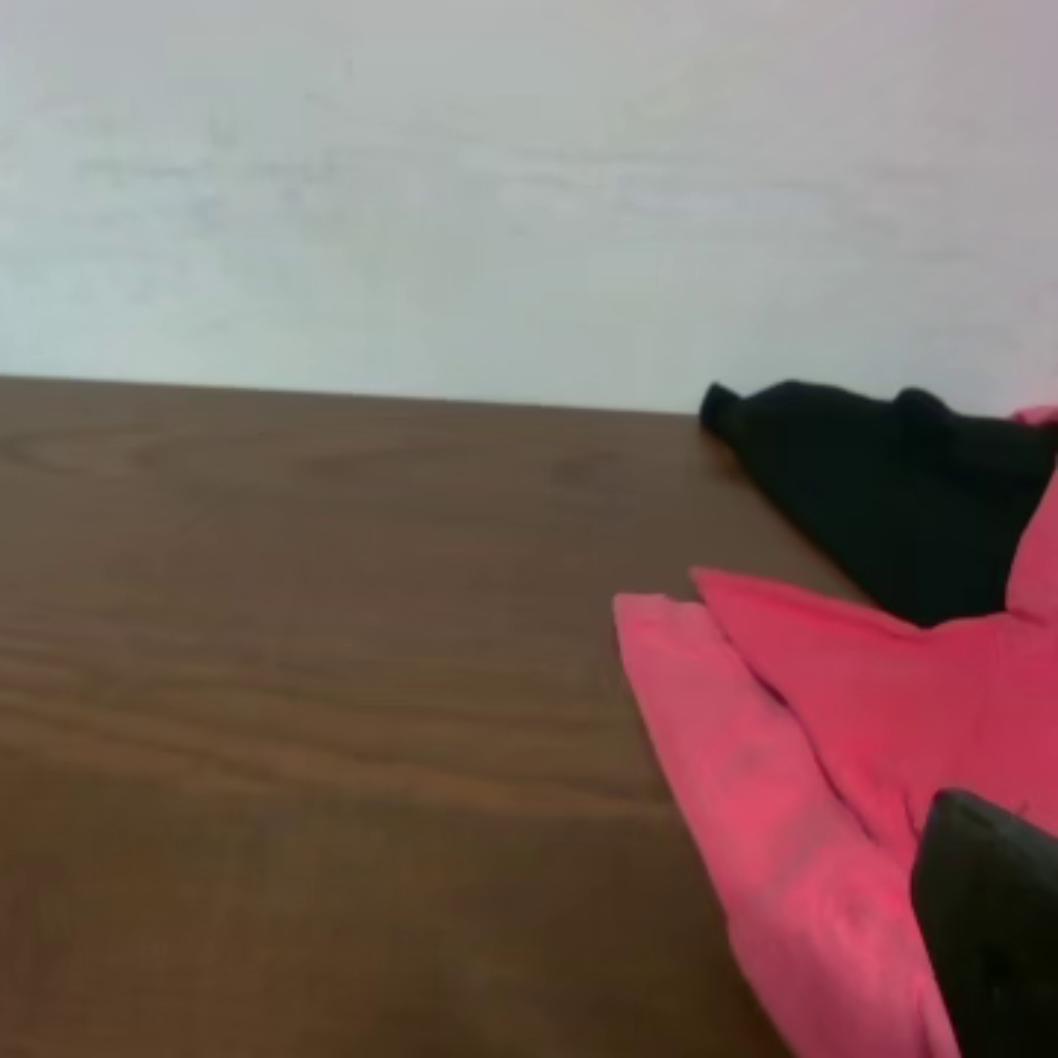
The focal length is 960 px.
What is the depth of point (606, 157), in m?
0.535
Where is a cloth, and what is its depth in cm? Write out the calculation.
Position in the image: (906, 483)
Edges: (742, 462), (1021, 534)
Apparent size = √((1021 - 742)² + (534 - 462)²) = 288 px
Real size ≈ 14.2 cm
Depth = focal length · real size / apparent size = 960 · 14.2 / 288 = 47.3 cm
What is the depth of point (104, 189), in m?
0.583
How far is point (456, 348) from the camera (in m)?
0.603
